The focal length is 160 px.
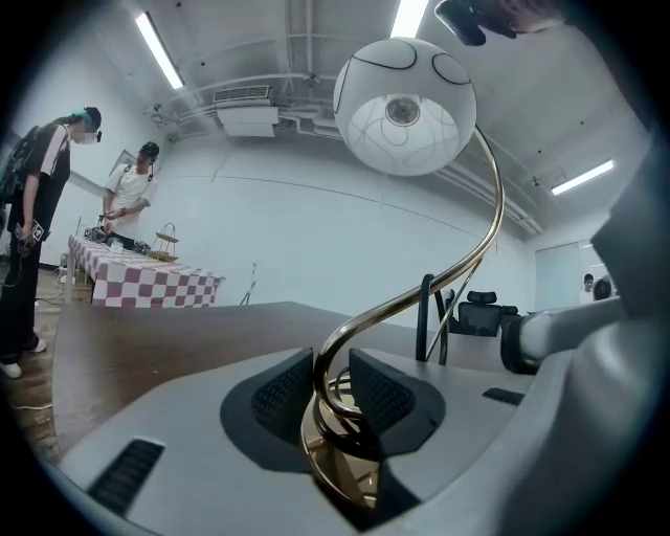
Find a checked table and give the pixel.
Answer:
(148, 285)

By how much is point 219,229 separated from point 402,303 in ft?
8.020

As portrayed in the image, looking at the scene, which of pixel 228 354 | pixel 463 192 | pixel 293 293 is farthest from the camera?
pixel 463 192

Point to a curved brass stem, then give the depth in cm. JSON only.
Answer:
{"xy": [400, 305], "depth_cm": 9.5}

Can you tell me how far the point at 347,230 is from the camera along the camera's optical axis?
197.4 cm

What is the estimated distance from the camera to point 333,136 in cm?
166.6

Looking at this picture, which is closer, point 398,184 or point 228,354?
point 228,354

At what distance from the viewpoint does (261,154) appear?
78.39 inches

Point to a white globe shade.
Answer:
[404, 103]

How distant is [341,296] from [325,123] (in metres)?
2.140

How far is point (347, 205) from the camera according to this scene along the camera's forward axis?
2006 millimetres

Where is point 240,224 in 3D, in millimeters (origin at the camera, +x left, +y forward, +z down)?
(1256, 1873, -580)

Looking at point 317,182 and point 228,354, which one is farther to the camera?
point 317,182

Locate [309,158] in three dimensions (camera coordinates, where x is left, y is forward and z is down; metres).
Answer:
(0.379, 2.037, -1.616)

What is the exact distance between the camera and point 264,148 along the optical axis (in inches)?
78.96

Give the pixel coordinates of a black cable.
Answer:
(422,319)

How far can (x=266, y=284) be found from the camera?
183.7 centimetres

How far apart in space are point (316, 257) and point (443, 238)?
6.183 ft

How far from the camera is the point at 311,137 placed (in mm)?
2080

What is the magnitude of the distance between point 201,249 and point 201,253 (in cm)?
5.9

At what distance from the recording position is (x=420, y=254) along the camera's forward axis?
2.025 meters
